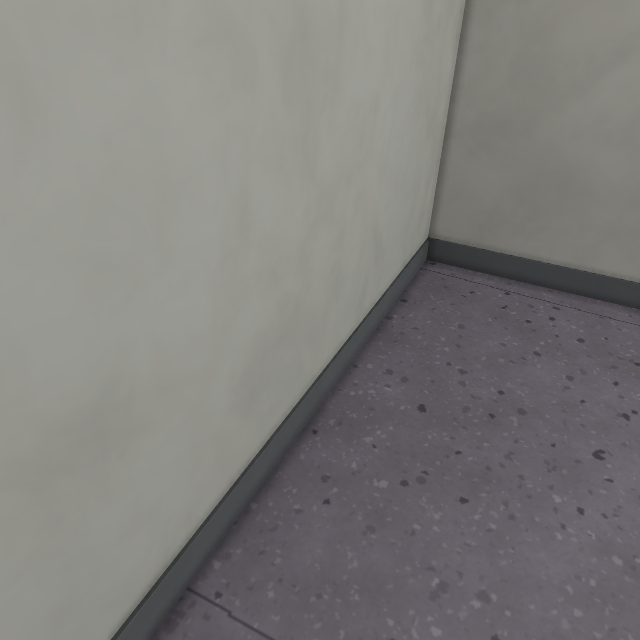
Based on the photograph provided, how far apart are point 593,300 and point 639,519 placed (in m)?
1.00

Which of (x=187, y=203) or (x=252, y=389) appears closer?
(x=187, y=203)

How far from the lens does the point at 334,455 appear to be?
125.9cm

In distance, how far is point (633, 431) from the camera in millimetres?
1359

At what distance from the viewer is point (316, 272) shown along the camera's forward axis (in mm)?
1155

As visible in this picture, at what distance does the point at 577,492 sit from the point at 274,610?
2.422ft

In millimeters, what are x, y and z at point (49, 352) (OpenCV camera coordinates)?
(-291, 35, 549)

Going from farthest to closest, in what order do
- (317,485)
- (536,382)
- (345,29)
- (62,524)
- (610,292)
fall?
(610,292), (536,382), (317,485), (345,29), (62,524)

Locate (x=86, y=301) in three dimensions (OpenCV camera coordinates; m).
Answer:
(-0.263, -0.021, 0.576)

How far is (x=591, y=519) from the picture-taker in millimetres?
1129

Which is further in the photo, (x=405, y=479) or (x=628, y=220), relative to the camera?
(x=628, y=220)

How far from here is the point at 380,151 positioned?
4.336 feet

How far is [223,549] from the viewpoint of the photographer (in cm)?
104.3

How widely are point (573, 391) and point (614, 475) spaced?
0.30m

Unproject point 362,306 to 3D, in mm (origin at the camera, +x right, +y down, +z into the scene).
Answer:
(129, -41, 1550)

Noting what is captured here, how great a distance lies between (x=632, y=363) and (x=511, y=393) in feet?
1.51

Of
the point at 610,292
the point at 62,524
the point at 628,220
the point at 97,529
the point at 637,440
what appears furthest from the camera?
the point at 610,292

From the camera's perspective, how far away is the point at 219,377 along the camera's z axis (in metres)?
0.89

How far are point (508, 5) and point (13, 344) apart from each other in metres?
1.76

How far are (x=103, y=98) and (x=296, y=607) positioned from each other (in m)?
0.89

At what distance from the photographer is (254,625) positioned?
922mm

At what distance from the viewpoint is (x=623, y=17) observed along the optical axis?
1.51m
